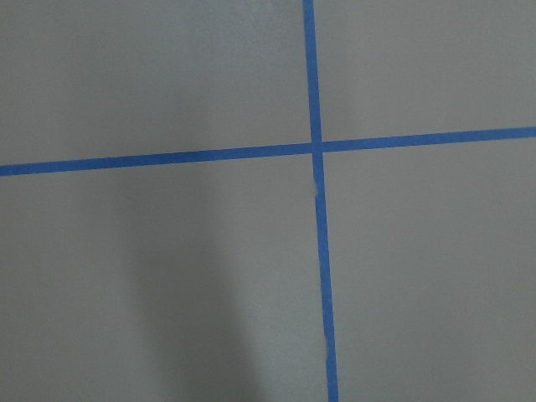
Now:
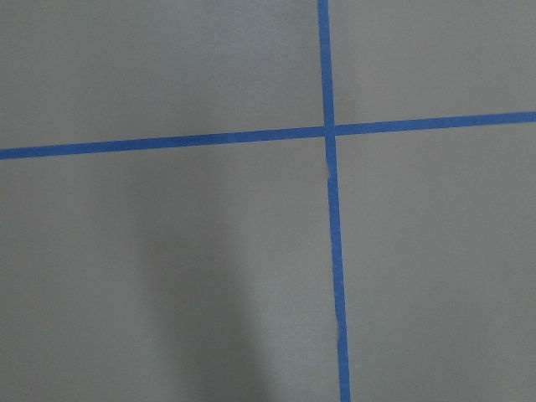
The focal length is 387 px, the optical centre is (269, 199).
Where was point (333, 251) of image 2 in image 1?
[321, 268]
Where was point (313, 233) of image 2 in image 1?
[301, 250]
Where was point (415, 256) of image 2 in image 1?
[403, 272]
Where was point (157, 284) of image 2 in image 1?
[143, 302]
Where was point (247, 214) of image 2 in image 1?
[234, 232]
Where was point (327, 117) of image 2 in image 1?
[314, 134]
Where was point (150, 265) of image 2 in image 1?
[136, 283]
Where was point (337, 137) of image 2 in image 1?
[324, 154]
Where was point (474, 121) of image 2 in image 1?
[462, 137]
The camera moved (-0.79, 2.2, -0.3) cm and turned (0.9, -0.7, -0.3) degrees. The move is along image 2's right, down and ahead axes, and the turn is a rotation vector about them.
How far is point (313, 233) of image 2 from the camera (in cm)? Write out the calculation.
In image 1: (301, 250)
Lens distortion: small
Corrected for the turn = (301, 250) rotated by (-0.9, 0.7, 0.3) degrees = (306, 256)
Disparity in y = 256 - 233 = 23 px
Pixels from centre = 256 - 199 = 57 px
Depth = (focal length × move down - pixels from centre × move ahead) / disparity = (387 × 2.2 - 57 × (-0.3)) / 23 = (851.4 - (-17.1)) / 23 = 868.5 / 23 = 37.8 cm
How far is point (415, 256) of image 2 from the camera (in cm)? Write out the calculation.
In image 1: (403, 272)
Lens distortion: small
Corrected for the turn = (403, 272) rotated by (-0.9, 0.7, 0.3) degrees = (408, 279)
Disparity in y = 279 - 256 = 23 px
Pixels from centre = 279 - 199 = 80 px
Depth = (focal length × move down - pixels from centre × move ahead) / disparity = (387 × 2.2 - 80 × (-0.3)) / 23 = (851.4 - (-24)) / 23 = 875.4 / 23 = 38.1 cm
